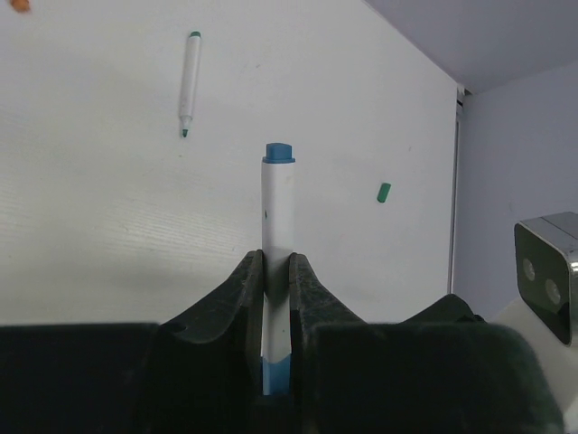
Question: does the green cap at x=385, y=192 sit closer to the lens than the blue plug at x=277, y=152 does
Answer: nope

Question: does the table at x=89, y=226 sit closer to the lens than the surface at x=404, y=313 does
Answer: yep

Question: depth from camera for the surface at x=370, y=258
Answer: 52 centimeters

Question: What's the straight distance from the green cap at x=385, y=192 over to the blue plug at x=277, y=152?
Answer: 43 centimeters

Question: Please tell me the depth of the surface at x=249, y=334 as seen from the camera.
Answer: 9 centimeters

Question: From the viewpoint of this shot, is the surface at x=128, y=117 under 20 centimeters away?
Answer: nope

